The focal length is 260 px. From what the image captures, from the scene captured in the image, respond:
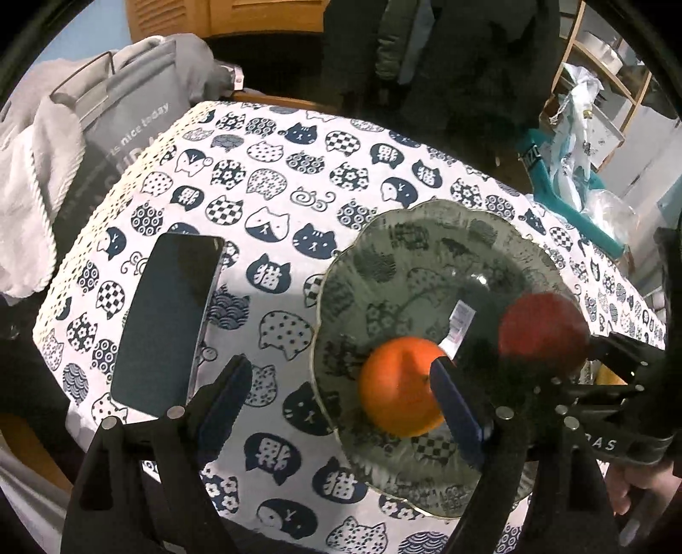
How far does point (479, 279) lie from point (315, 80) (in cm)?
65.2

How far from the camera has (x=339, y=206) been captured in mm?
248

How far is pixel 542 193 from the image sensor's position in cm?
36.2

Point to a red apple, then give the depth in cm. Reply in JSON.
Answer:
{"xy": [543, 335], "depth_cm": 12.5}

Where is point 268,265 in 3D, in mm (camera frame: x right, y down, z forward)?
(-61, -19, 218)

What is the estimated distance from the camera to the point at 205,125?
0.862 ft

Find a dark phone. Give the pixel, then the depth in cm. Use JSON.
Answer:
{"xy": [167, 324], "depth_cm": 17.1}

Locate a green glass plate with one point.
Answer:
(409, 255)

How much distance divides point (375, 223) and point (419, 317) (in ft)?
0.28

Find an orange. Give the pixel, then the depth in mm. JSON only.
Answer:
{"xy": [398, 385], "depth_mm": 137}

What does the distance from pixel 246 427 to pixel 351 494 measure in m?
0.09

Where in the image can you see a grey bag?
[111,127]

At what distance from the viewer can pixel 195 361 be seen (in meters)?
0.17

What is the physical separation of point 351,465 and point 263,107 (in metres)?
0.39

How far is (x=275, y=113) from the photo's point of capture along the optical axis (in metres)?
0.28

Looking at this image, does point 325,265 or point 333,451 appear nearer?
point 333,451

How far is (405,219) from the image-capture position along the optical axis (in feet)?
0.76

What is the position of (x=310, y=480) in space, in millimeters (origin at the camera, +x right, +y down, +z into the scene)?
(-19, 126, 138)

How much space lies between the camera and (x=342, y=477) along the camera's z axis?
0.467ft

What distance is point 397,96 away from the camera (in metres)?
0.40

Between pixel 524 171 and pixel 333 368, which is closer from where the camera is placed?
pixel 333 368

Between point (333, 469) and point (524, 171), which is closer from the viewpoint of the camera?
point (333, 469)
